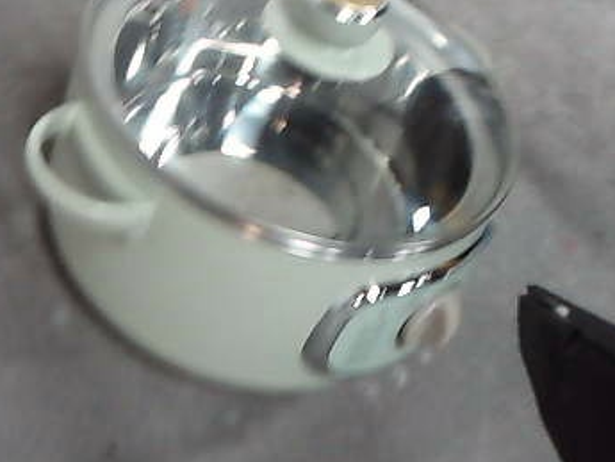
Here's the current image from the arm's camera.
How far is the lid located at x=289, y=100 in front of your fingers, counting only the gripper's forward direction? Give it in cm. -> 38.5 cm
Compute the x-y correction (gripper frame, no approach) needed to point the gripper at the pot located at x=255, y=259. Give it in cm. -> 0.3 cm to the right, then 9.6 cm down
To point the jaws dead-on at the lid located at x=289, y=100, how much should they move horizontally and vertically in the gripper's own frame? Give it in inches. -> 1.0 in to the right, then 3.1 in down
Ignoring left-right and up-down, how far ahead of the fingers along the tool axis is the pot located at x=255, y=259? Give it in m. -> 0.202 m
